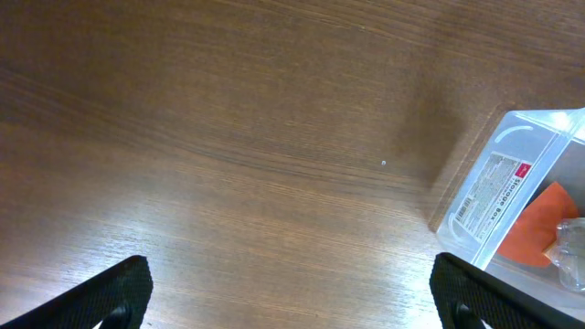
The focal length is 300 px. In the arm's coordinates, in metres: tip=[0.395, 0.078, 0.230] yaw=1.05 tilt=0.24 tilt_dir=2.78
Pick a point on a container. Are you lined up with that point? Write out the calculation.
Container: at (531, 156)
Spot straight below the gripper: (301, 149)
Error right in the picture ≈ 0.193 m
Error up in the picture ≈ 0.011 m, after correcting for the viewing angle (in raw pixels, the point is below the landing spot)
Picture right, in the arm's axes = (cos(yaw), sin(yaw)) = (cos(1.05), sin(1.05)) = (0.498, 0.867)
Picture up, in the arm's axes = (-sin(yaw), cos(yaw)) = (-0.867, 0.498)
Move = error right · picture right + error up · picture up = 0.193 · (0.498, 0.867) + 0.011 · (-0.867, 0.498) = (0.087, 0.173) m
Goal = tip + move = (0.395, 0.078) + (0.087, 0.173) = (0.482, 0.251) m
Distance to move = √(0.087² + 0.173²) = 0.194 m
Lined up (within 0.02 m)? 0.194 ≥ 0.02, so no
